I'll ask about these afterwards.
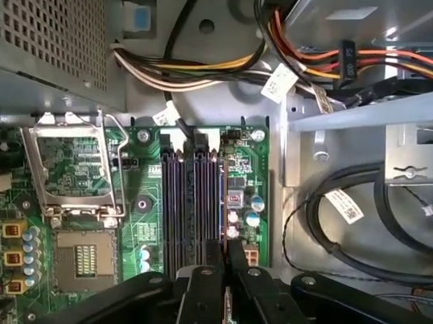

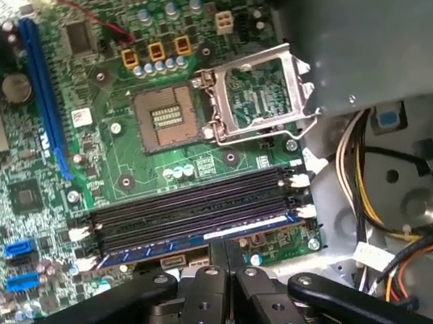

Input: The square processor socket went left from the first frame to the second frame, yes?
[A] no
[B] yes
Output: A
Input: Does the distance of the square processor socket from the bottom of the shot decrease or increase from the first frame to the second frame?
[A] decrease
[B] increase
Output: B
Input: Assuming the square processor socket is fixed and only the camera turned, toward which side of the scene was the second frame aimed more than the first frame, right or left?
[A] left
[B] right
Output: A
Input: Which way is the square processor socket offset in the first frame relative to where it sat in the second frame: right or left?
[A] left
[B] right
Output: A
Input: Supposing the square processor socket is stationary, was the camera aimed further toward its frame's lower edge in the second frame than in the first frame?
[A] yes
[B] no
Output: A
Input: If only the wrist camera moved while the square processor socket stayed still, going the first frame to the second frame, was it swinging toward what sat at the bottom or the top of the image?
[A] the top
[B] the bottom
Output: B
